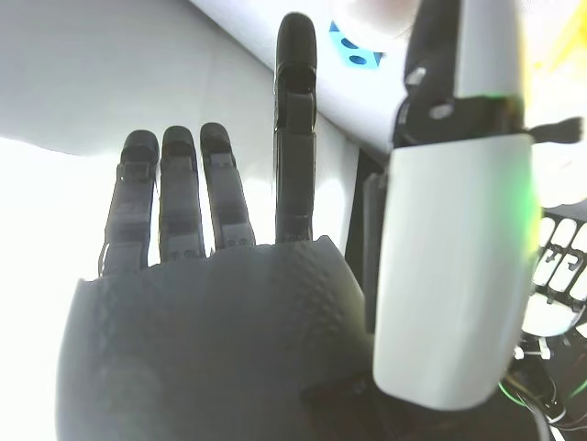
What is the depth value of point (138, 97)? Roughly is fine.
231 millimeters

What is the depth value of point (149, 108)? Roughly is fine.
240 millimeters

What is the depth value of point (209, 61)? Roughly is fine.
278 millimeters

What is the depth value of point (43, 127)? Roughly is fine.
185 millimeters

What is the depth value of point (24, 243)? Roughly is fine.
188 millimeters

What is the depth value of point (43, 182)? Roughly is fine.
191 millimeters

If I drew a straight line from point (43, 127) to point (138, 97), how long would it be? Roughly is fine.
73 millimeters

